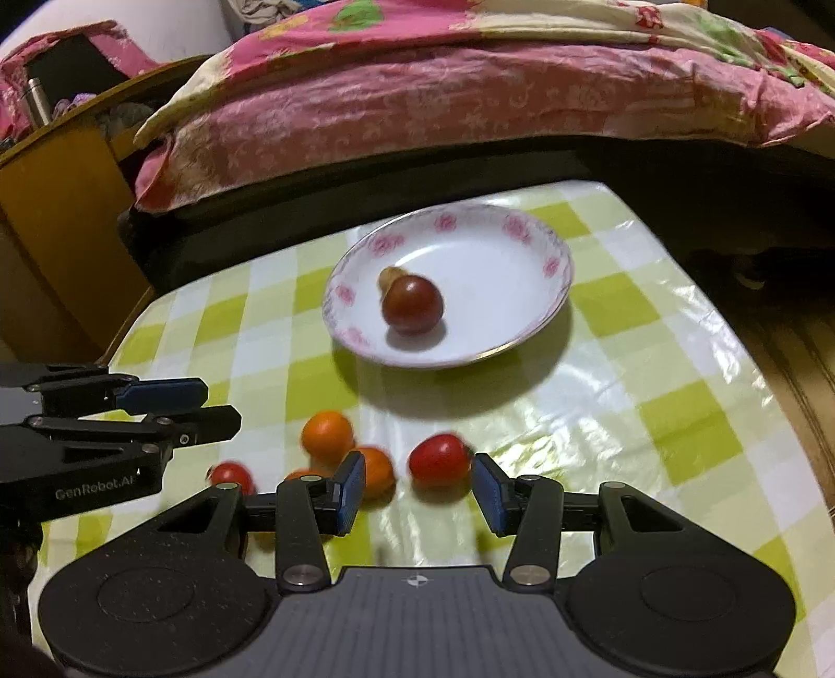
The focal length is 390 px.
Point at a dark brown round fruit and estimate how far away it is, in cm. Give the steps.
Location: (413, 302)
Edges: (398, 332), (427, 279)
Span in pixels = sqrt((427 - 398)^2 + (332 - 279)^2) = 60 px
Actual span ≈ 4.0 cm
Distance = focal length * actual span / span in pixels = 390 * 4.0 / 60 = 26.0 cm
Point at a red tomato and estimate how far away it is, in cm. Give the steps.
Location: (439, 462)
Edges: (436, 435), (441, 486)
Span in pixels = sqrt((441 - 436)^2 + (486 - 435)^2) = 51 px
Actual span ≈ 2.7 cm
Distance = focal length * actual span / span in pixels = 390 * 2.7 / 51 = 20.6 cm
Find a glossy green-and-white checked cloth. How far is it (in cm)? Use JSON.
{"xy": [639, 389], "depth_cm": 21.1}
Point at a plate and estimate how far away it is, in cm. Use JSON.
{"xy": [500, 267], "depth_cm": 29.5}
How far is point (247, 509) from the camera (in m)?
0.08
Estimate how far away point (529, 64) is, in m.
0.28
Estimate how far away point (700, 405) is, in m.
0.19
